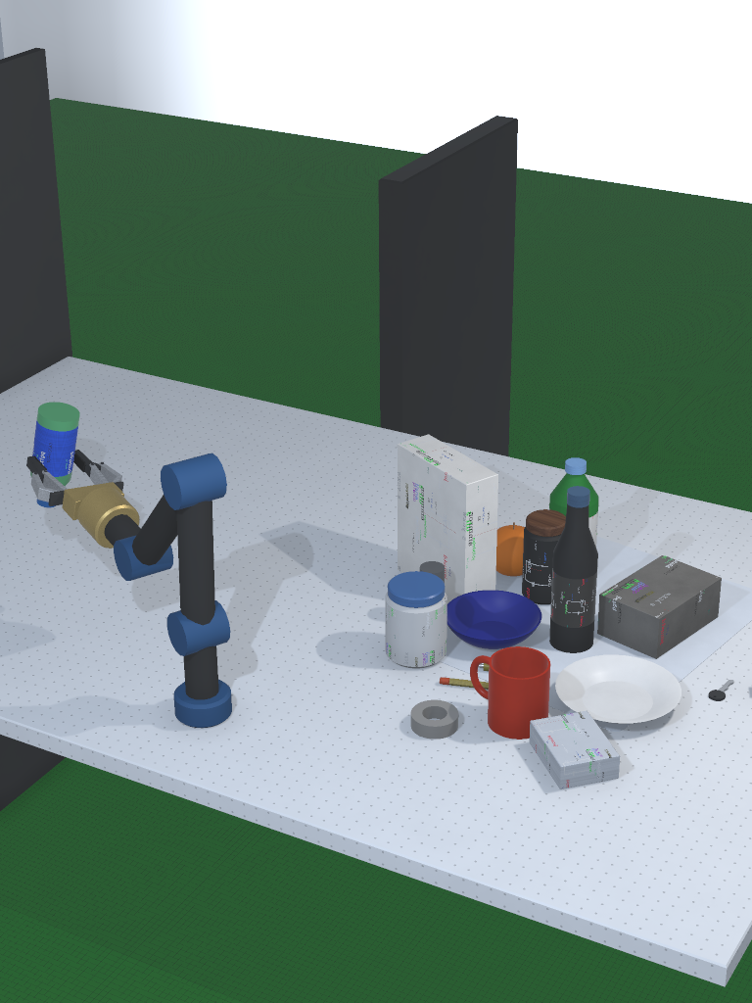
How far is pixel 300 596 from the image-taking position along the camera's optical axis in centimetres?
262.9

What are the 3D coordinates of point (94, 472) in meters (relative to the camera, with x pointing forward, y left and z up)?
(2.579, 0.396, 0.041)

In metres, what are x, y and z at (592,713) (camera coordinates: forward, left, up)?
(2.345, -0.277, -0.271)

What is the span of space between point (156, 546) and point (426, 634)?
376mm

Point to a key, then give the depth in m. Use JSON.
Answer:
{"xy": [720, 692], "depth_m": 2.392}

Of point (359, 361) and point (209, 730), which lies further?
point (359, 361)

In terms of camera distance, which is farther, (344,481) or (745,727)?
(344,481)

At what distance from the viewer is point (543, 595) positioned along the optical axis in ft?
8.484

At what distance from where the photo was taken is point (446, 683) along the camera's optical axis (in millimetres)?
2412

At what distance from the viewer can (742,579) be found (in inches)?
104.82

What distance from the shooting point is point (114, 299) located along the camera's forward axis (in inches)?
237.41

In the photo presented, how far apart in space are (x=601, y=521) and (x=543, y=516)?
279 mm

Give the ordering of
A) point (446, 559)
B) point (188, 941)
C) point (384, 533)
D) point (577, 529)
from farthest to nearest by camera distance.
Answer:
1. point (188, 941)
2. point (384, 533)
3. point (446, 559)
4. point (577, 529)

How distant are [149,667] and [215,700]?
173 mm

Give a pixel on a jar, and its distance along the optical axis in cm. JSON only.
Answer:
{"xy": [540, 553], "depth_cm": 255.8}

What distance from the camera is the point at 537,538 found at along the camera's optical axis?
2.551m

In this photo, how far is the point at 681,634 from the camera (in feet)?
8.197

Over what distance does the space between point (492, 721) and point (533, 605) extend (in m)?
0.262

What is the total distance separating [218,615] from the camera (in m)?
2.290
